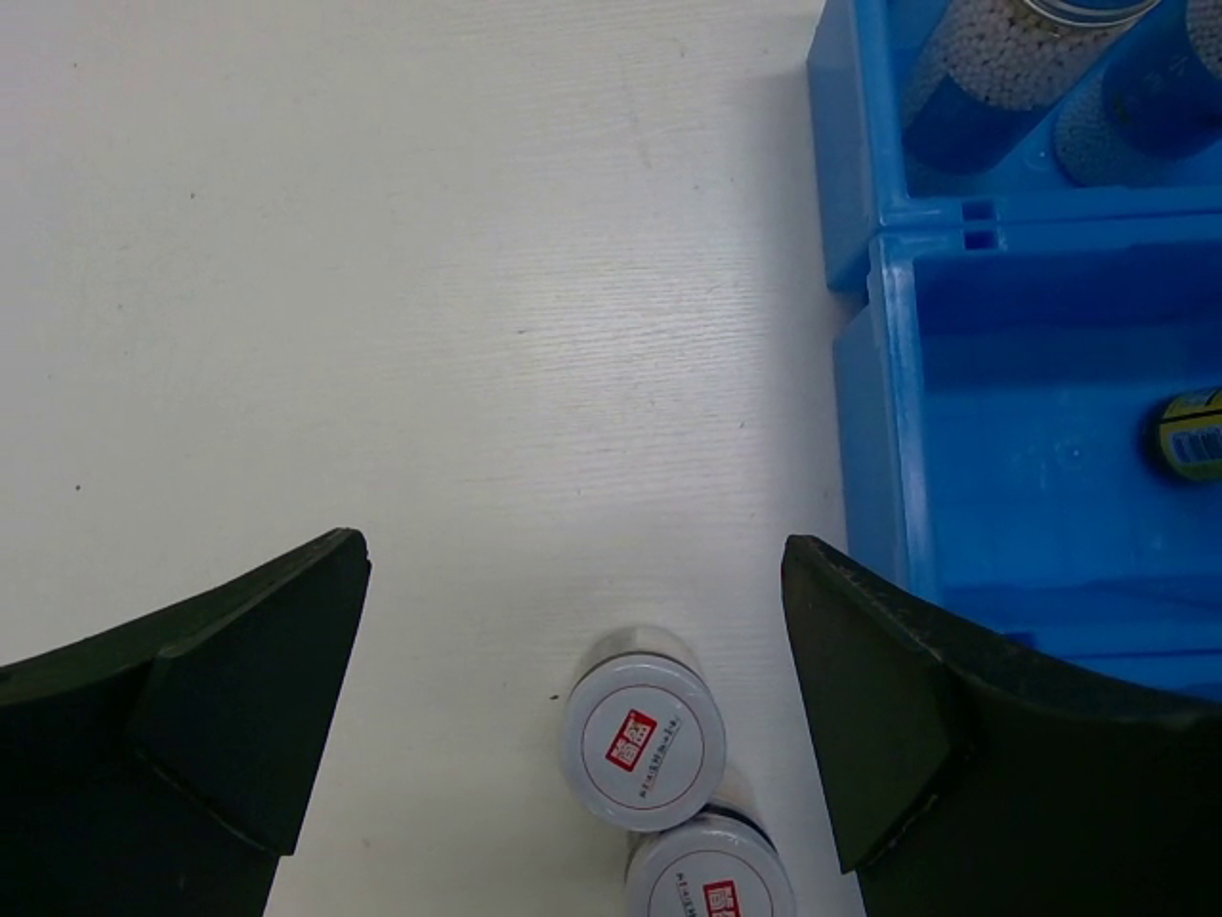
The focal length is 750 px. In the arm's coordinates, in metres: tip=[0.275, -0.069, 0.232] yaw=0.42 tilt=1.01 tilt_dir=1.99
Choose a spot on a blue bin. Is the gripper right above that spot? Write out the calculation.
Blue bin: at (1007, 354)
Going straight down, the gripper lands at: (591, 555)
Offset right in the image ≈ 0.204 m
Offset up in the image ≈ 0.097 m
Image right, in the arm's axes = (cos(yaw), sin(yaw)) = (cos(0.42), sin(0.42)) = (0.913, 0.408)
Image up, in the arm's axes = (-sin(yaw), cos(yaw)) = (-0.408, 0.913)
Move = offset right × image right + offset up × image up = 0.204 × (0.913, 0.408) + 0.097 × (-0.408, 0.913) = (0.147, 0.172) m
Goal = tip + move = (0.275, -0.069) + (0.147, 0.172) = (0.422, 0.103) m
Length of the move = √(0.147² + 0.172²) = 0.226 m
Lined up (within 0.02 m)? 0.226 ≥ 0.02, so no
